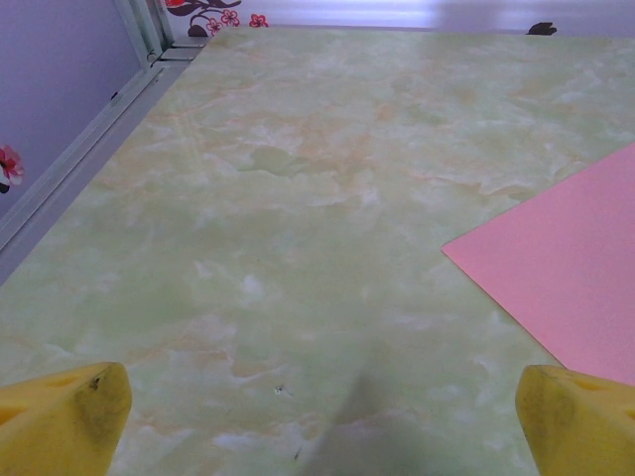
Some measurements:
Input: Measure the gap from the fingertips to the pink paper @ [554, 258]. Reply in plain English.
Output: Right now, the pink paper @ [554, 258] is 15.8 cm from the gripper tips.
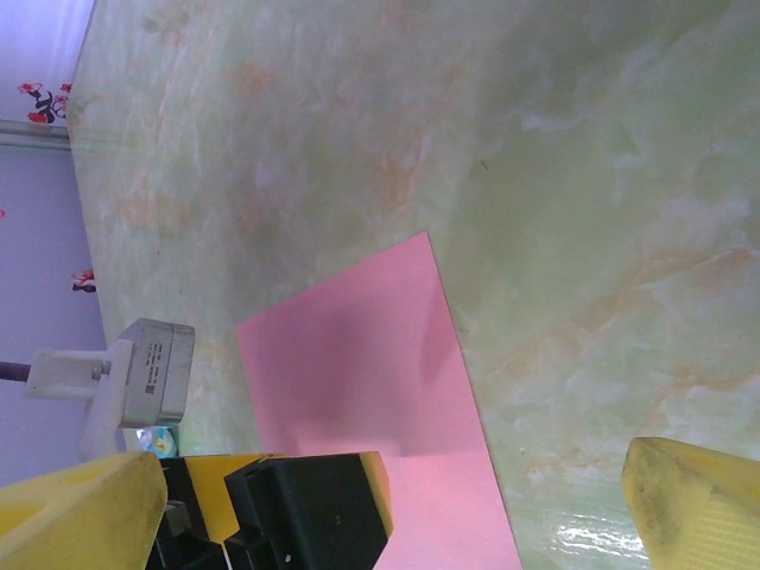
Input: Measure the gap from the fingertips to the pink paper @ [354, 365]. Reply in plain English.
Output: Right now, the pink paper @ [354, 365] is 15.1 cm from the gripper tips.
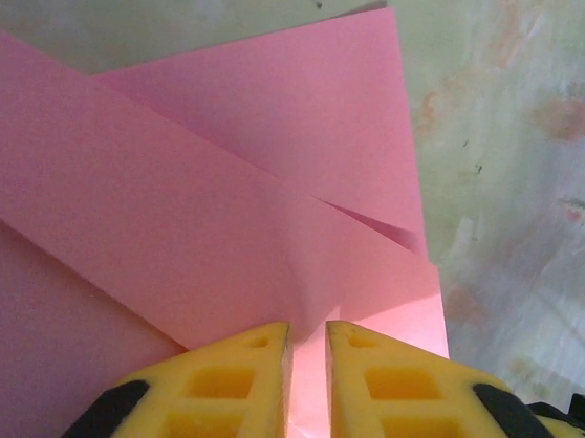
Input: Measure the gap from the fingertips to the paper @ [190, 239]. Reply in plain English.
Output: Right now, the paper @ [190, 239] is 3.8 cm from the gripper tips.
